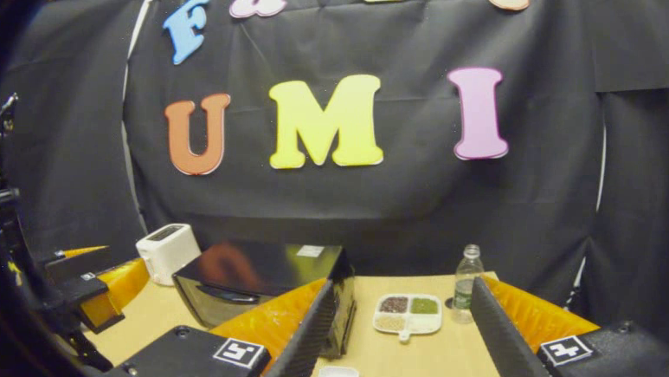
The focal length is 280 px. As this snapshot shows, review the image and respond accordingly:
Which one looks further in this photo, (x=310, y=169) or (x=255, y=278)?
(x=310, y=169)

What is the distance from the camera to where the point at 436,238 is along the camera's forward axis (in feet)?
2.474

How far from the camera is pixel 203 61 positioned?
0.796 m

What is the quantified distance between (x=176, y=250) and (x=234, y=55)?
0.721 meters

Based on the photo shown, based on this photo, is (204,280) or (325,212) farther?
(325,212)

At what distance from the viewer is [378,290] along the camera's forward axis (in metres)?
0.690

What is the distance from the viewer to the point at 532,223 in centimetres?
66.7

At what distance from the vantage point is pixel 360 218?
799mm

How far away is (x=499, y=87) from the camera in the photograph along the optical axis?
2.014 feet

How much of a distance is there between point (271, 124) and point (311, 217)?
343 millimetres

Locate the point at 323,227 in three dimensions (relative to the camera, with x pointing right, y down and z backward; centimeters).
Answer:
(-3.6, 13.3, -83.3)

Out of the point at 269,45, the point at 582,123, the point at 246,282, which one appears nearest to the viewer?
the point at 246,282

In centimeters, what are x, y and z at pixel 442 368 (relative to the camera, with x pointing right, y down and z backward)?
(17.2, 38.3, -38.1)

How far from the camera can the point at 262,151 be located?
2.721ft

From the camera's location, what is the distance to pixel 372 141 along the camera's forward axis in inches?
29.87

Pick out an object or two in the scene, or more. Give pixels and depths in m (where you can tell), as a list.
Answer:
- oven (263,282): 0.467 m
- bottle (467,279)

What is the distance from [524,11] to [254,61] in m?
0.884

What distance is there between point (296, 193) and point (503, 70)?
73.2cm
